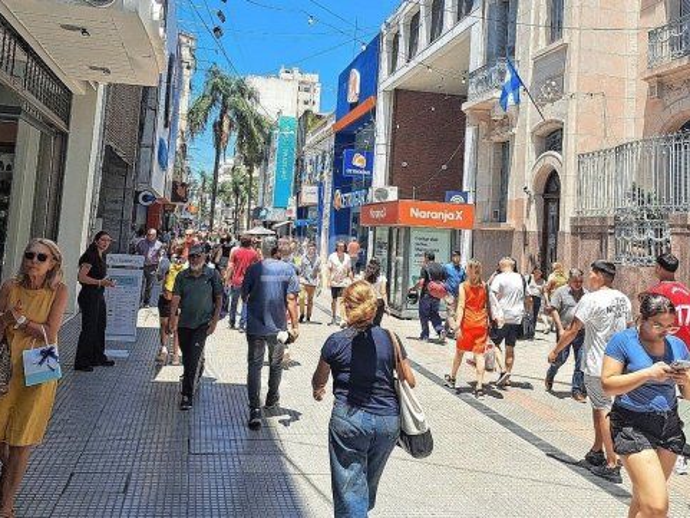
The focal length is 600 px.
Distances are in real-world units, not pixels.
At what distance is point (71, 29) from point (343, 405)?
6.01m

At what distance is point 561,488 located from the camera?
457 cm

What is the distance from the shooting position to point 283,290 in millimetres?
5775

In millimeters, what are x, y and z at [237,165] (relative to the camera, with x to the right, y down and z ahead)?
(-13417, -11611, 73709)

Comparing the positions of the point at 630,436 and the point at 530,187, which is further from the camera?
the point at 530,187

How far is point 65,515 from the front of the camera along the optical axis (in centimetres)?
352

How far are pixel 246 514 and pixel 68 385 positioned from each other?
3.73 m

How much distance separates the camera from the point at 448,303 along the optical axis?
11.7 metres

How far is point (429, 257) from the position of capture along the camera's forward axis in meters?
12.6

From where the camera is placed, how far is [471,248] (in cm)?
1987

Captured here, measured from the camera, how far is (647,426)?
333cm

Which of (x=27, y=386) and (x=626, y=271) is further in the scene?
(x=626, y=271)

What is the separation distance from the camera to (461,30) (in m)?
21.2

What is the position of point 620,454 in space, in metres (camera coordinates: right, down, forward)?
(1.49, 1.06, 3.33)

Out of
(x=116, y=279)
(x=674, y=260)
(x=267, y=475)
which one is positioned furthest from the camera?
(x=116, y=279)

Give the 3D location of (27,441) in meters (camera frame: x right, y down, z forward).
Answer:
(-1.83, 1.05, 3.35)

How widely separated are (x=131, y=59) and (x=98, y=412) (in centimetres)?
480

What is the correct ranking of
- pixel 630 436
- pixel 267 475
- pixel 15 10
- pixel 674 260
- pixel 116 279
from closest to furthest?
1. pixel 630 436
2. pixel 267 475
3. pixel 674 260
4. pixel 15 10
5. pixel 116 279

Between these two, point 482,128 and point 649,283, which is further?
point 482,128

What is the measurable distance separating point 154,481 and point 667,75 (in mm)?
14787

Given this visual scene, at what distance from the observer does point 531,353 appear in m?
11.2

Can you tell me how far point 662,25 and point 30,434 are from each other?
53.6ft

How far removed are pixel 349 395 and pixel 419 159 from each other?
25.4m
